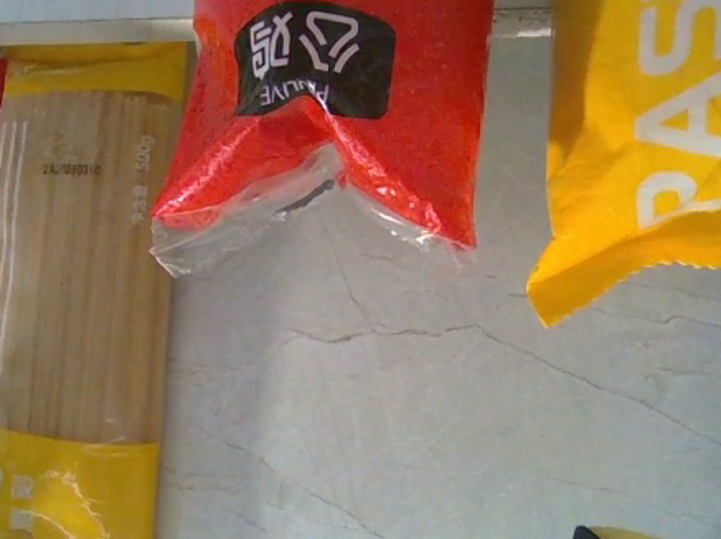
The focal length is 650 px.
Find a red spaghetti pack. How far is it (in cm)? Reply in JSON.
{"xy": [344, 30], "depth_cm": 12.7}
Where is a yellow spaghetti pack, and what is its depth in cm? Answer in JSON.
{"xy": [688, 157], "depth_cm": 11.3}
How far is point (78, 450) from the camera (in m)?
0.240
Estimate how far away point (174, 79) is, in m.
0.234
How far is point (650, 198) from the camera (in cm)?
11.8
